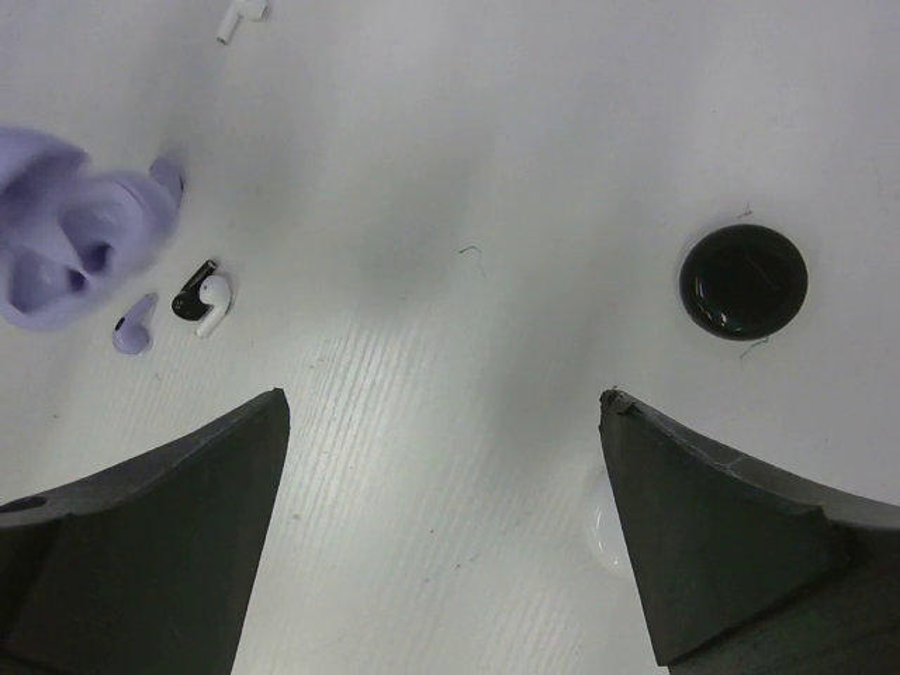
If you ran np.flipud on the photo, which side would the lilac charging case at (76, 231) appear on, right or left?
left

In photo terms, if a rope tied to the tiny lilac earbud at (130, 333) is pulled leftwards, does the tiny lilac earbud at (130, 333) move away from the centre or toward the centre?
away from the centre

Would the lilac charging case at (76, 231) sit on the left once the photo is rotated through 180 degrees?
no

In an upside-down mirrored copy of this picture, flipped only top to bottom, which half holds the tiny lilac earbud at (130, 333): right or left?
left

